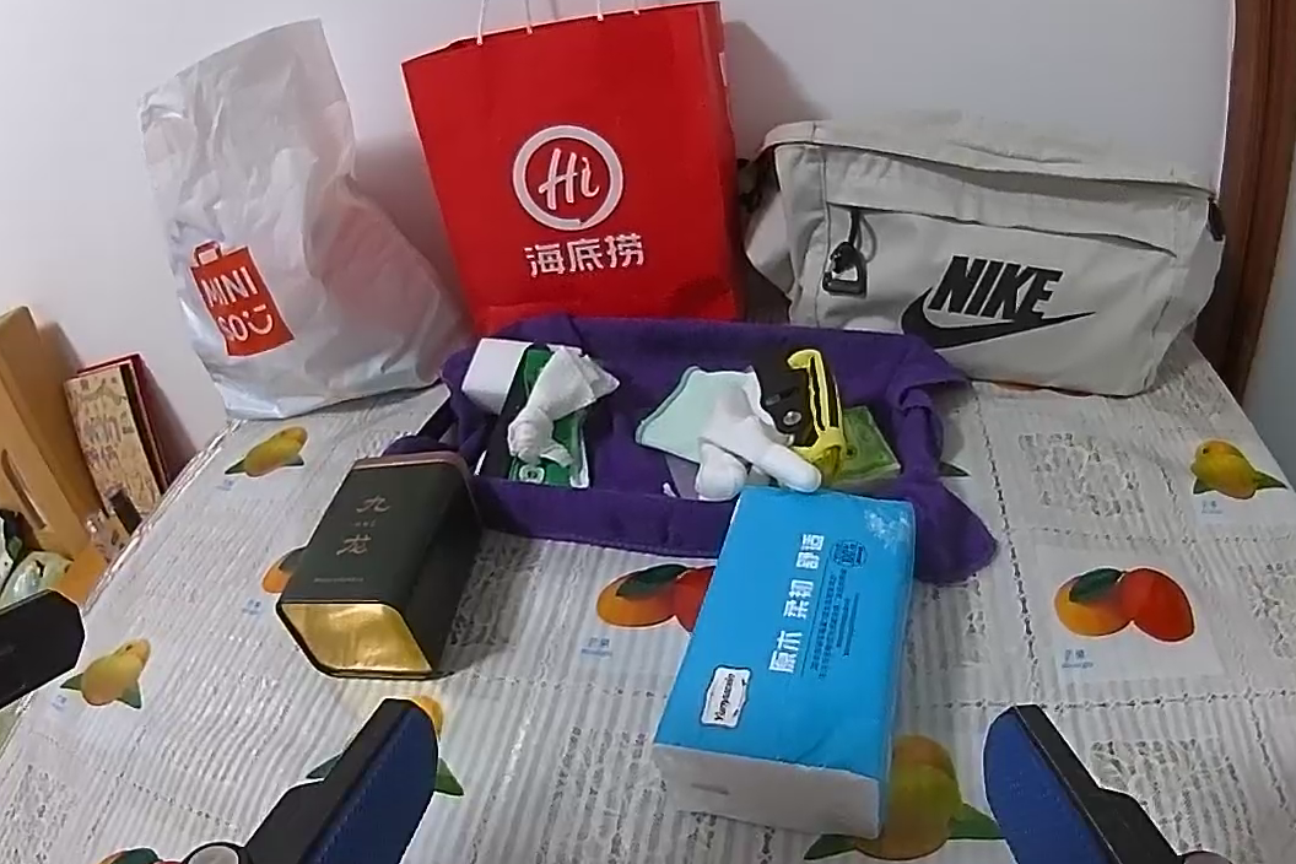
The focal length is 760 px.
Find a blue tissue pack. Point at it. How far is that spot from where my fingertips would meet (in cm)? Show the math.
Where the fingertips would meet: pixel (717, 713), depth: about 12.9 cm
Blue tissue pack: pixel (773, 730), depth: about 27.3 cm
Ahead = object depth - fingertip depth = 27.3 - 12.9 = 14.4 cm
Right of the fingertips: about 2.2 cm
Down from the fingertips: about 4.8 cm
Distance = sqrt(ahead^2 + right^2 + down^2) = sqrt(14.4^2 + 2.2^2 + 4.8^2) = 15.3 cm
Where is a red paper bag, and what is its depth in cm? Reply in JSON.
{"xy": [576, 142], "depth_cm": 50.5}
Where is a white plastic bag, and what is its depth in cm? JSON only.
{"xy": [311, 303], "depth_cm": 50.9}
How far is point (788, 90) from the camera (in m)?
0.578
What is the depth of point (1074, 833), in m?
0.080
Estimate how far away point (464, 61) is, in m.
0.467
